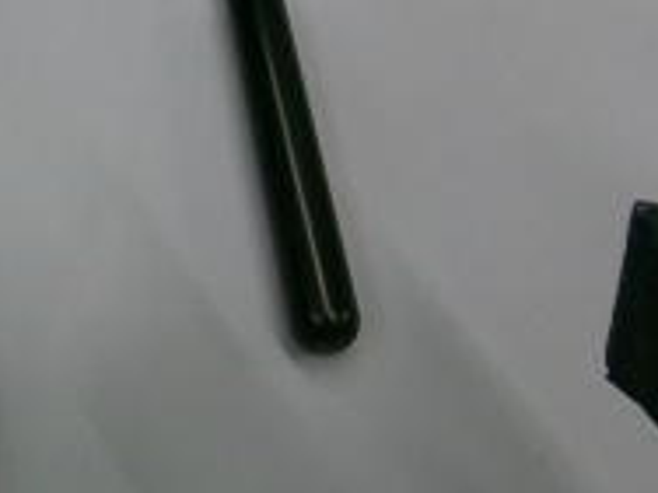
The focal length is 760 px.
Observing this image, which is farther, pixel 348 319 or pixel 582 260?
pixel 582 260

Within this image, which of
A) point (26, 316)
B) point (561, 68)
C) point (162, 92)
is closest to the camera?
point (26, 316)

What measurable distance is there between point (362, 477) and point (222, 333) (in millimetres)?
31

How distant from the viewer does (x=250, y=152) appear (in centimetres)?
14.1

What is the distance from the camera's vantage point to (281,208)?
0.131 metres

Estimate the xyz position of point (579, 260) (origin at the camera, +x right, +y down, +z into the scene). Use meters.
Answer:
(0.045, 0.002, 0.146)

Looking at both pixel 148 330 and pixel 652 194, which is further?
pixel 652 194

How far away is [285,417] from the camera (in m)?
0.123

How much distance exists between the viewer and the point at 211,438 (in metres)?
0.119

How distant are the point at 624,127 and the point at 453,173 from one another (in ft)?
0.130

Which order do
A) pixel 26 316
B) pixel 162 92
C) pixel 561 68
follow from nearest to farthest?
1. pixel 26 316
2. pixel 162 92
3. pixel 561 68

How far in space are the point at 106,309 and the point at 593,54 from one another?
4.52 inches

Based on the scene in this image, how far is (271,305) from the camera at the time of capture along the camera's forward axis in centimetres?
13.0

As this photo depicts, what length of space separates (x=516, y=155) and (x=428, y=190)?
0.067ft

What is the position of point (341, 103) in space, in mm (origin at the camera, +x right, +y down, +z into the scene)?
(2, -28, 150)

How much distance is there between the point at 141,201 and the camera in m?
0.133

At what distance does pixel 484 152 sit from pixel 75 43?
3.27 inches

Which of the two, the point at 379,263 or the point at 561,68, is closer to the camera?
the point at 379,263

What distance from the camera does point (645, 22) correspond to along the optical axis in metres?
0.174

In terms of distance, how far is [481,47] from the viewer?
163 millimetres

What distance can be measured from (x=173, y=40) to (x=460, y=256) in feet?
0.229

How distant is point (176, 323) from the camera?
0.125 metres

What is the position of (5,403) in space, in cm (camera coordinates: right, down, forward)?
(-5.0, 2.5, 11.4)
